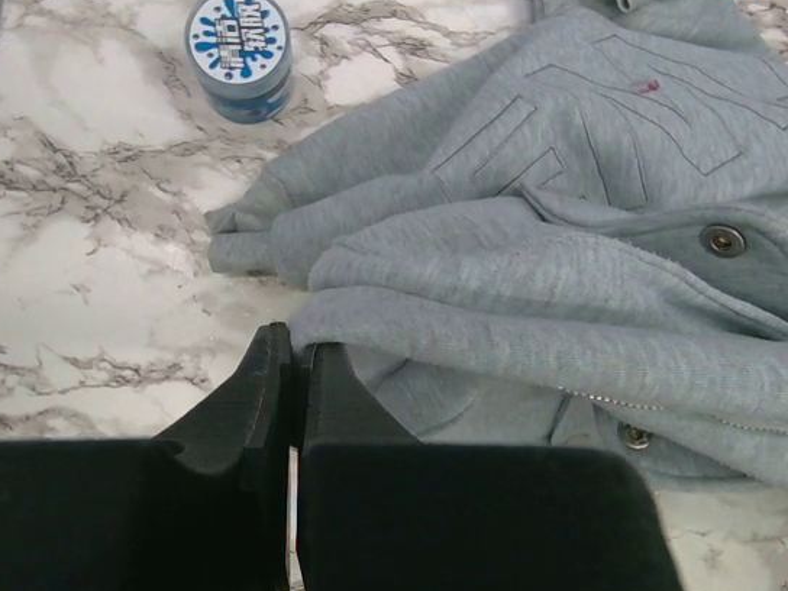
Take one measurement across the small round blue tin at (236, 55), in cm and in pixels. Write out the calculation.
Real size ≈ 6.0 cm
Edges: (192, 65), (290, 45)
Size in the image = √((290 - 192)² + (65 - 45)²) = 100 px
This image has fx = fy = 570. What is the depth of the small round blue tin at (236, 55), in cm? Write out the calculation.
Depth = focal length × real size / size in the image = 570 × 6.0 / 100 = 34.2 cm
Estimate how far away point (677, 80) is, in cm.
32.1
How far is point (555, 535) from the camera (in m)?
0.031
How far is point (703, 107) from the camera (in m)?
0.306
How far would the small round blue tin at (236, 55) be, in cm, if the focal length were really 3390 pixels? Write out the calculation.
Depth = focal length × real size / size in the image = 3390 × 6.0 / 100 = 203.4 cm
